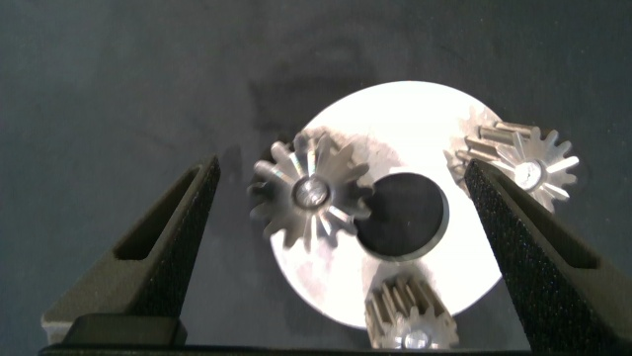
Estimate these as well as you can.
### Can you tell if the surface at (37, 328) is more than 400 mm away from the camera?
No.

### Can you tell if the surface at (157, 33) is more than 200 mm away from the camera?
No.

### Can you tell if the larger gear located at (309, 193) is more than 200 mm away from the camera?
No.

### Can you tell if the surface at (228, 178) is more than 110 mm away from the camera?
Yes.

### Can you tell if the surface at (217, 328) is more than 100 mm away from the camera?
Yes.

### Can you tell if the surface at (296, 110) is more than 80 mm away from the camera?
Yes.

